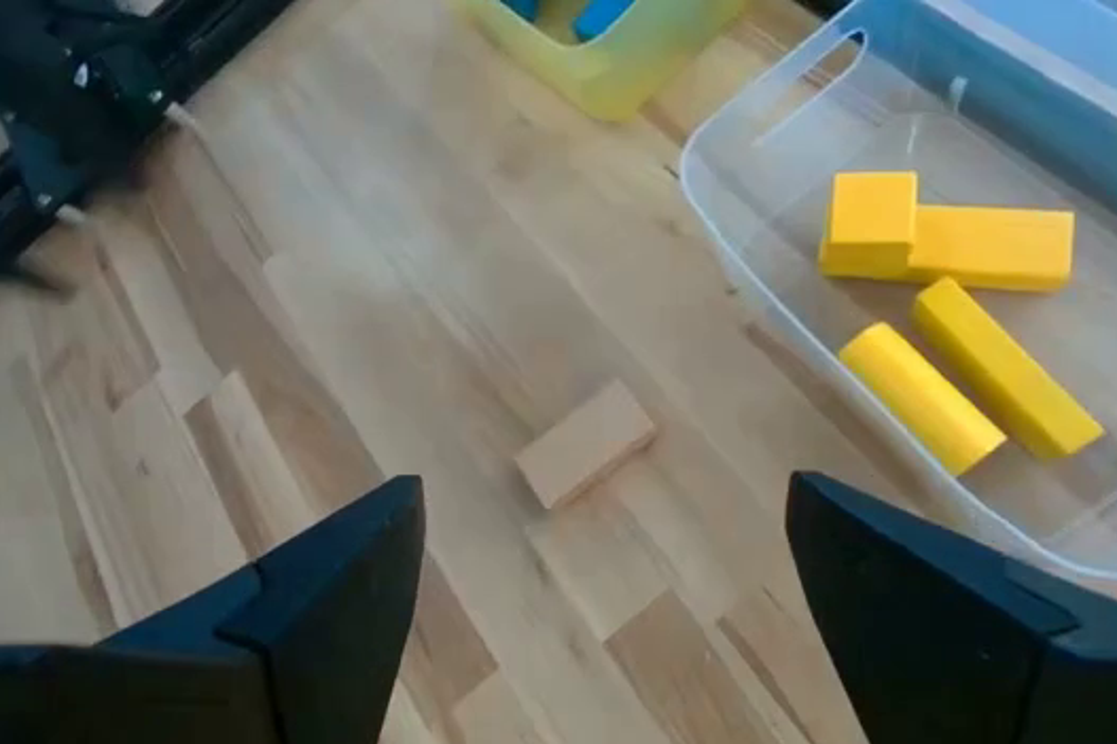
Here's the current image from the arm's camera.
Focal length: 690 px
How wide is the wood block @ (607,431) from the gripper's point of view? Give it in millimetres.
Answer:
32mm wide.
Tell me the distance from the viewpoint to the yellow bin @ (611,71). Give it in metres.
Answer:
Roughly 0.334m from the viewpoint.
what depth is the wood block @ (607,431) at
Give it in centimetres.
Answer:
It's 30.7cm away.
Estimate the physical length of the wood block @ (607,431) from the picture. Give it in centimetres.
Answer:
Best guess, 6.1cm.
